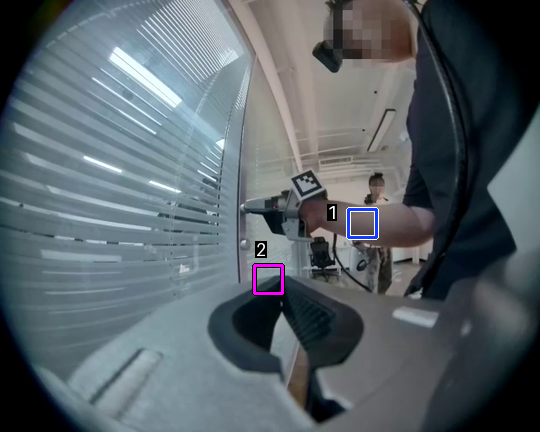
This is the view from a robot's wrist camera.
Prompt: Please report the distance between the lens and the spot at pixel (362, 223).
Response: 23.4 centimetres

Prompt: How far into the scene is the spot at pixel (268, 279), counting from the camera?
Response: 7.7 centimetres

